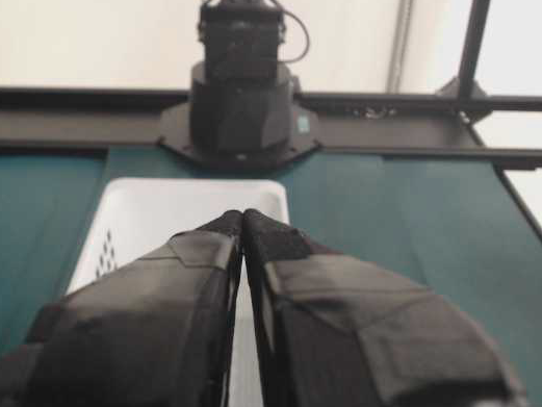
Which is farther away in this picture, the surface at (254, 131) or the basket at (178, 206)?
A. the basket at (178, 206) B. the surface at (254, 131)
B. the surface at (254, 131)
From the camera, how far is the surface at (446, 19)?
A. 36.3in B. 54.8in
B. 54.8in
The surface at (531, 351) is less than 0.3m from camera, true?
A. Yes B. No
B. No
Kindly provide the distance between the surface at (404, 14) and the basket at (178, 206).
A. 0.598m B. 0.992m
B. 0.992m
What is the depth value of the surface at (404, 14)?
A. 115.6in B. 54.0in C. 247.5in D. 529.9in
B. 54.0in
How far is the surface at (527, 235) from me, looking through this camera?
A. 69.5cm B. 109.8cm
A. 69.5cm
